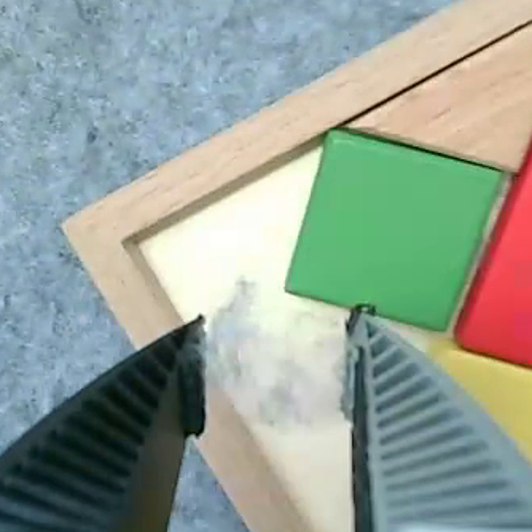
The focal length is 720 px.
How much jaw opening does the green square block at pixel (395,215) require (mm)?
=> I'd say 35 mm.
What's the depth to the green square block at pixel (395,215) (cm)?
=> It's roughly 14.5 cm from the lens.
